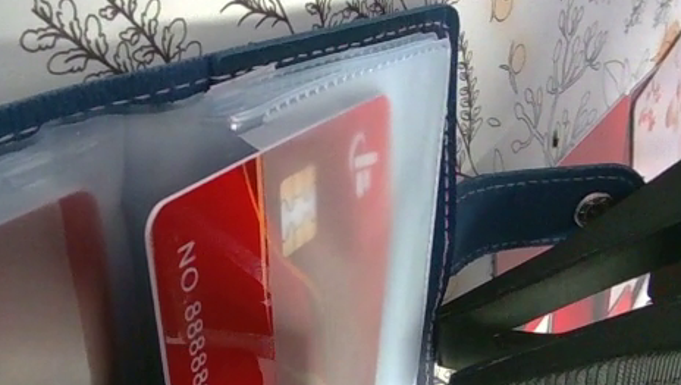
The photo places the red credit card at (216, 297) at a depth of 7 cm.
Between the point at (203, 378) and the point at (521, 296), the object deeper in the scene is the point at (521, 296).
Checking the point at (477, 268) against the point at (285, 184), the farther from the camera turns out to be the point at (477, 268).
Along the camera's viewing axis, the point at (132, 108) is 7 cm out.
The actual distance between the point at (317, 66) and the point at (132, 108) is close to 3 cm.
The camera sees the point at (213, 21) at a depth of 8 cm.
